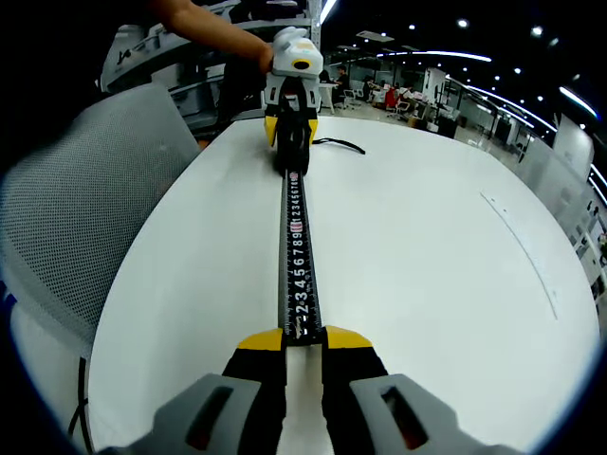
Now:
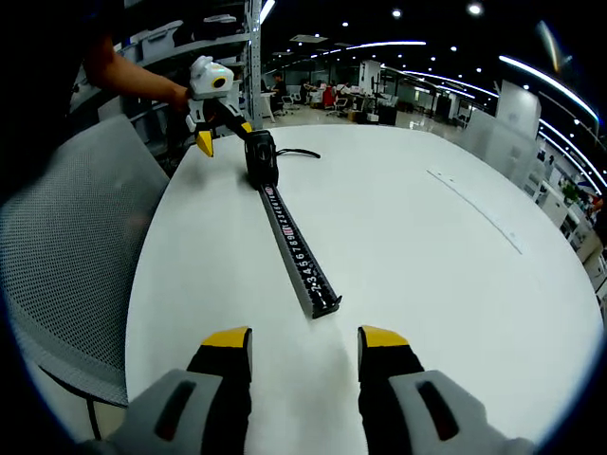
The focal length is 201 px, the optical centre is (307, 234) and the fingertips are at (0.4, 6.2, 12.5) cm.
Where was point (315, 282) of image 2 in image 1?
[304, 299]
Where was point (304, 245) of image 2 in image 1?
[309, 247]
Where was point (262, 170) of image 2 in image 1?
[289, 152]
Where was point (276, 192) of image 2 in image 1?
[300, 180]
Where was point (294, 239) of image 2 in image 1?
[300, 238]
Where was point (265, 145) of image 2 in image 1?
[296, 126]
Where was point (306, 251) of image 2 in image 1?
[308, 257]
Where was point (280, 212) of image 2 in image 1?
[296, 202]
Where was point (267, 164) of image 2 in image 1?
[297, 147]
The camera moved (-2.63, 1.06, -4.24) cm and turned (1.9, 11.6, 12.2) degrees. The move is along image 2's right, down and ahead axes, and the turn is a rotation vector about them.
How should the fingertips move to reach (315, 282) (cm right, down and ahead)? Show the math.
Same point in image 1: (304, 299)
Lens distortion: small
With the camera's turn undone = (304, 299) rotated by (-1.9, -11.6, -12.2) degrees = (278, 311)
Disparity in x = 278 - 315 = -37 px
Pixels from centre = 278 - 307 = -29 px
Depth = (focal length · move right - pixels from centre · move ahead) / disparity = (201 · (-2.63) - (-29) · (-4.24)) / (-37) = (-528.63 - 122.96) / (-37) = -651.59 / (-37) = 17.6 cm
Right of the camera = (x - centre x) · depth / focal length = (315 - 307) · 17.6 / 201 = 0.7 cm
Down from the camera = (y - centre y) · depth / focal length = (282 - 234) · 17.6 / 201 = 4.2 cm
From the fingertips = (right, down, depth) - fingertips = (0.7, 4.2, 17.6) - (0.4, 6.2, 12.5) = (0.3, -2.0, 5.1) cm
Between the fingers? no
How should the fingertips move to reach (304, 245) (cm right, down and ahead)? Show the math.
Same point in image 1: (309, 247)
Lens distortion: small
With the camera's turn undone = (309, 247) rotated by (-1.9, -11.6, -12.2) degrees = (272, 258)
Disparity in x = 272 - 304 = -32 px
Pixels from centre = 272 - 307 = -35 px
Depth = (focal length · move right - pixels from centre · move ahead) / disparity = (201 · (-2.63) - (-35) · (-4.24)) / (-32) = (-528.63 - 148.4) / (-32) = -677.03 / (-32) = 21.2 cm
Right of the camera = (x - centre x) · depth / focal length = (304 - 307) · 21.2 / 201 = -0.3 cm
Down from the camera = (y - centre y) · depth / focal length = (245 - 234) · 21.2 / 201 = 1.2 cm
From the fingertips = (right, down, depth) - fingertips = (-0.3, 1.2, 21.2) - (0.4, 6.2, 12.5) = (-0.7, -5.0, 8.7) cm
Between the fingers? no
